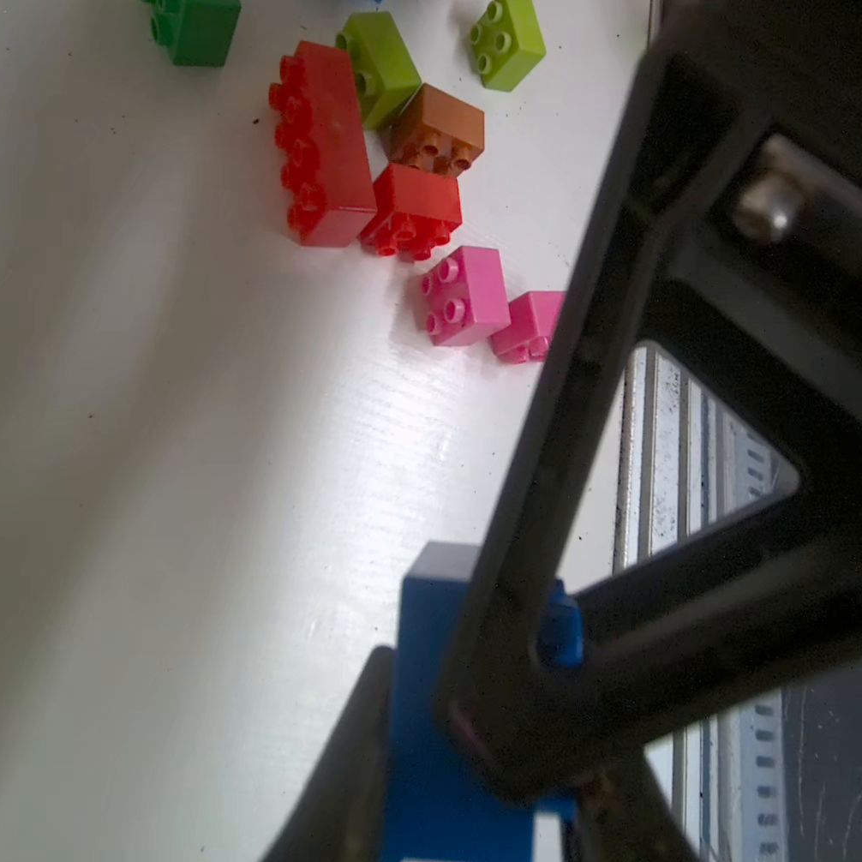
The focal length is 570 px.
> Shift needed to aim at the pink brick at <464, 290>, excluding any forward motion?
Left: 7 mm, up: 3 mm.
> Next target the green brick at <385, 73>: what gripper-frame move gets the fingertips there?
Left: 39 mm, up: 76 mm, forward: 191 mm.
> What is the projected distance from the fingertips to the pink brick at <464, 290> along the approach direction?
153 mm.
